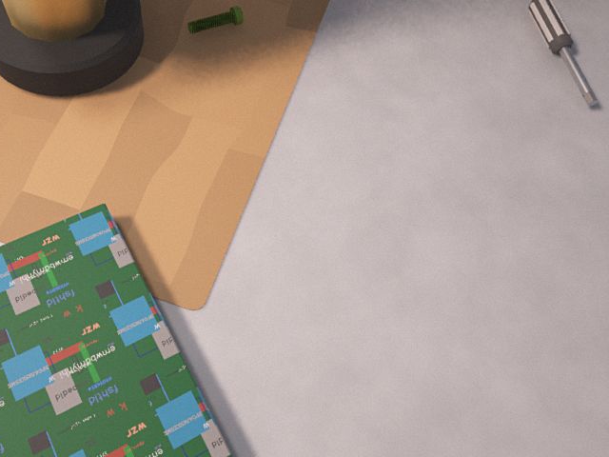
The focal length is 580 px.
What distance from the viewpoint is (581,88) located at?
0.52 m

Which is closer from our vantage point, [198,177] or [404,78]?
[198,177]

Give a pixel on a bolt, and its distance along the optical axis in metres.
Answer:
(217,20), 0.491 metres

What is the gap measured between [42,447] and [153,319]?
0.310 ft

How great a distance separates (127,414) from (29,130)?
0.23 meters

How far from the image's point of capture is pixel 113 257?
375 mm

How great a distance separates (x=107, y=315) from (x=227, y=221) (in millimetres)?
112

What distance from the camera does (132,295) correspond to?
14.42 inches

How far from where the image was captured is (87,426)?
1.080 feet

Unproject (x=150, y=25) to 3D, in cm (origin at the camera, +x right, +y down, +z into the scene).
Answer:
(-13.3, -17.6, 49.3)

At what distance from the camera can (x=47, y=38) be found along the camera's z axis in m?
0.42

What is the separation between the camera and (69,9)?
1.338ft

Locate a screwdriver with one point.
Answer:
[559, 42]

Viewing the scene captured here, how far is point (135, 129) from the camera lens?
0.45 metres

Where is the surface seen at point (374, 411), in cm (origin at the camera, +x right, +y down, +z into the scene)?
(4.6, 12.0, 38.3)

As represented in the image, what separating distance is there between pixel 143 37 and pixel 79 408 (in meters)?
0.30

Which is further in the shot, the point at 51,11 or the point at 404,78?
the point at 404,78

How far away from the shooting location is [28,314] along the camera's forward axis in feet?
1.15
